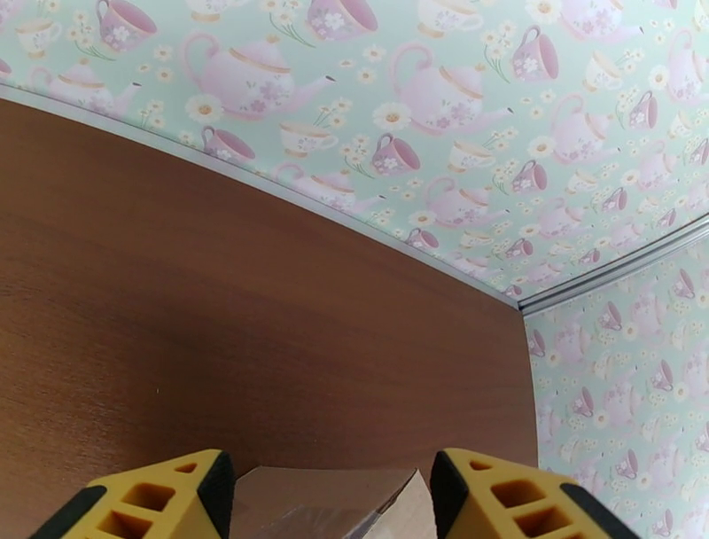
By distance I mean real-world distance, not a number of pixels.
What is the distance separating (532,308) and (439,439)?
490mm

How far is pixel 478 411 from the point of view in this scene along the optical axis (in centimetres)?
50.7

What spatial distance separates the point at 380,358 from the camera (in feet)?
1.35

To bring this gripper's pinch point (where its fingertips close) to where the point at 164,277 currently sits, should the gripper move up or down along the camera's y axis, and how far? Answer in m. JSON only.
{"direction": "up", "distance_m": 0.049}

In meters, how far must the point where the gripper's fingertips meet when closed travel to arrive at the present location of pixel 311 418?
0.25

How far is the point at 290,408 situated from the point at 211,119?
29.2cm

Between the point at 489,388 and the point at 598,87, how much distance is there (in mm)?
471

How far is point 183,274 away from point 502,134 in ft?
1.17

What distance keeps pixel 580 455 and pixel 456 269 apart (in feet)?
1.63

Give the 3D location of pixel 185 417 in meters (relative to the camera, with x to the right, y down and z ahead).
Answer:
(-0.116, 0.106, 0.256)

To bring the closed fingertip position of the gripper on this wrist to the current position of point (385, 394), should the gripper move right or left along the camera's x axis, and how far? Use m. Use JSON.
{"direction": "right", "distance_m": 0.051}

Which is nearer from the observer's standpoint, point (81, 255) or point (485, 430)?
point (81, 255)

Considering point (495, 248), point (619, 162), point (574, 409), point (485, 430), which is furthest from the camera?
point (574, 409)

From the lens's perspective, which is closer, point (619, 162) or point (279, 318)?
point (279, 318)

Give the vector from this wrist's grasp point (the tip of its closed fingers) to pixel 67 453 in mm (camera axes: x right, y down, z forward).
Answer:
(-191, 74, 94)

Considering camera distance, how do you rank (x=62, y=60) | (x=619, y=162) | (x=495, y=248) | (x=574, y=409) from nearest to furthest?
(x=62, y=60)
(x=619, y=162)
(x=495, y=248)
(x=574, y=409)

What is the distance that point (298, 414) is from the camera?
321mm

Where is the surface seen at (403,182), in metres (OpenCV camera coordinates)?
(0.082, -0.117, 0.442)

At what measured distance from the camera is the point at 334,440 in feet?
1.10

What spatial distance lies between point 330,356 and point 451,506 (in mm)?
299

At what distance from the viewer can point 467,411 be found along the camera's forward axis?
0.49m

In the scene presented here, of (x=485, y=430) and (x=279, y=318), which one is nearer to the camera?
(x=279, y=318)

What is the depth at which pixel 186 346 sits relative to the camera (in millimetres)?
279

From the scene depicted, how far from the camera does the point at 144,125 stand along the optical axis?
334 millimetres

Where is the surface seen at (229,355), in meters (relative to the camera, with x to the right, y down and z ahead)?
(-0.089, 0.064, 0.300)

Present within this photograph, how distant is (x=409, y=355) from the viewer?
1.461ft

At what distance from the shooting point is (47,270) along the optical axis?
21.9 cm
